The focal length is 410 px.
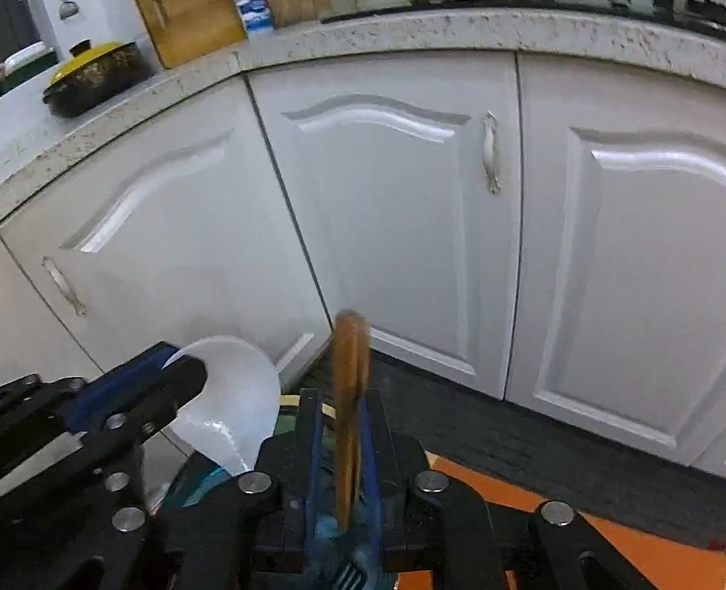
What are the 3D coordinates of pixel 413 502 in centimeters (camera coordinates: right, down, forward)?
(1.1, 4.3, 7.7)

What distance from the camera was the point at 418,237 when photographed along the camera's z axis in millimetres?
647

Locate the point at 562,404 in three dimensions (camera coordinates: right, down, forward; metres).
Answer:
(0.383, 0.205, 0.691)

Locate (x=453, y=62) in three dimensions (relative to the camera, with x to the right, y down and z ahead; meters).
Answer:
(0.110, -0.270, 0.413)

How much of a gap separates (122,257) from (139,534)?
22.41 inches

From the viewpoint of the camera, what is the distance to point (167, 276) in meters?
0.602

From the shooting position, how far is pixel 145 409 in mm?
127

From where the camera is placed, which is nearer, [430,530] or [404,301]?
[430,530]

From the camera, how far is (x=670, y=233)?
1.246ft

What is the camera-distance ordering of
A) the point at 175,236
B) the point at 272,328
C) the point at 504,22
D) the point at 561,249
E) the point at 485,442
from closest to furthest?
the point at 504,22 → the point at 561,249 → the point at 175,236 → the point at 485,442 → the point at 272,328

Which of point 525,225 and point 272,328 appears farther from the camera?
point 272,328

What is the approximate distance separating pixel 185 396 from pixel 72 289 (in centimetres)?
46.0

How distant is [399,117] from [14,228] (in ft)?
1.748

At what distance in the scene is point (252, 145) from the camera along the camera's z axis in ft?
2.188

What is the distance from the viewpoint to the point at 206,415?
15.3cm

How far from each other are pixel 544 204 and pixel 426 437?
1.798 feet

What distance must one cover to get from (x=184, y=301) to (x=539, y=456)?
735mm

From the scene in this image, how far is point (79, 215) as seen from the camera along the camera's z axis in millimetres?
450

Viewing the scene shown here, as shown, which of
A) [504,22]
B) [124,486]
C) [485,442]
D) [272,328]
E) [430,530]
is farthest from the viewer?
[272,328]

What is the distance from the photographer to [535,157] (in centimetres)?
44.0

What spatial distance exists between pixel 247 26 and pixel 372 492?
1015 mm

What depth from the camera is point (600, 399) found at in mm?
626

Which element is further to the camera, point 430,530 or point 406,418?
point 406,418
